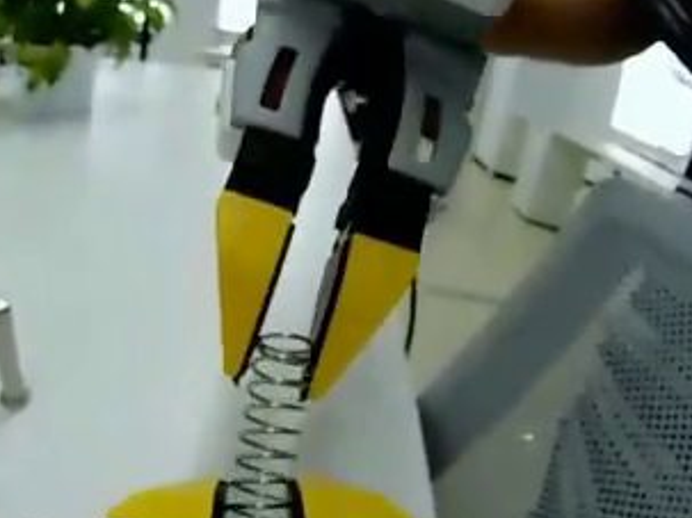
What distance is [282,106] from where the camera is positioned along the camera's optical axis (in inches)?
5.45

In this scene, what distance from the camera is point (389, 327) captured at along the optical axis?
1.102 feet

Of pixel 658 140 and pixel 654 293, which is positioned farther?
pixel 658 140

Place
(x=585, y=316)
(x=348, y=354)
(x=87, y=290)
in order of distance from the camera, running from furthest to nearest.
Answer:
1. (x=87, y=290)
2. (x=585, y=316)
3. (x=348, y=354)

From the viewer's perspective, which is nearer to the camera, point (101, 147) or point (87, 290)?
point (87, 290)

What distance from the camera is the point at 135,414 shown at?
20.9 cm

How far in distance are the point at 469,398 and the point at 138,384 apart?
0.595 feet

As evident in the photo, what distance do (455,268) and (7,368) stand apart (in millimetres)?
2394

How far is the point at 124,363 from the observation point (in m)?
0.238

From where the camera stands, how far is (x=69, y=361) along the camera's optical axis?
225mm

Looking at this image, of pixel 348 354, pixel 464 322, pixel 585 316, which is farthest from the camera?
pixel 464 322

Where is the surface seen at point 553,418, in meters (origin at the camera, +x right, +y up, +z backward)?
(0.112, -0.083, -0.229)

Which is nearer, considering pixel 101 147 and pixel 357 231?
pixel 357 231

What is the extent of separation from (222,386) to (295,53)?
17.3 cm

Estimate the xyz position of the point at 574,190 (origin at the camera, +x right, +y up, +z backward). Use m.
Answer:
(1.722, 0.494, -3.313)

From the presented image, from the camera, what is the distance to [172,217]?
0.423 metres

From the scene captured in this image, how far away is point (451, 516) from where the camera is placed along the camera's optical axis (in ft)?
0.811

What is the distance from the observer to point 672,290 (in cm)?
19.2

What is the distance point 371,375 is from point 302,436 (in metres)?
0.071

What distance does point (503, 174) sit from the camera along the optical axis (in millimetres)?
4406

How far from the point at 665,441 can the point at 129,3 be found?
0.886 meters

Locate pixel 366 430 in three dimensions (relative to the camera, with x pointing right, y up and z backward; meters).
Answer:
(0.012, -0.088, -0.241)

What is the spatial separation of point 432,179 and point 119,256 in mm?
278
